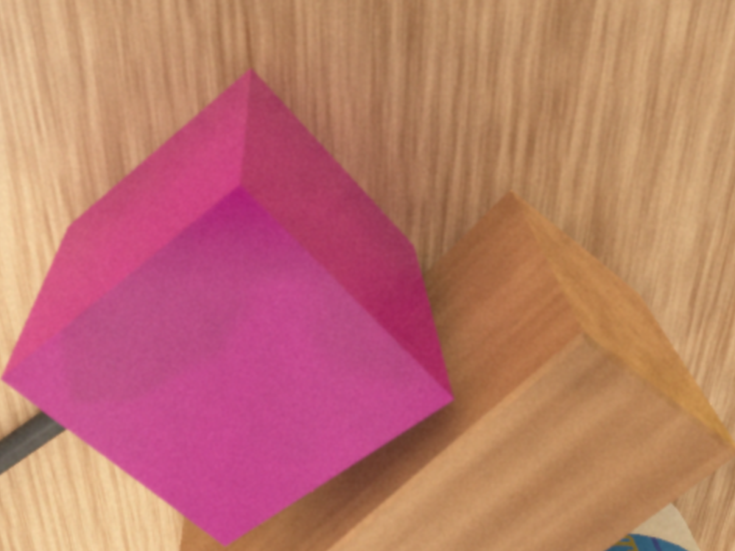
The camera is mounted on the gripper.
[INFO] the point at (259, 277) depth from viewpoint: 10 centimetres.
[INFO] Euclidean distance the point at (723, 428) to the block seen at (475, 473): 4 centimetres.
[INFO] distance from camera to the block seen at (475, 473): 12 centimetres.
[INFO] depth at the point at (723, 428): 13 centimetres.
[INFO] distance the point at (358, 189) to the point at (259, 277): 4 centimetres.
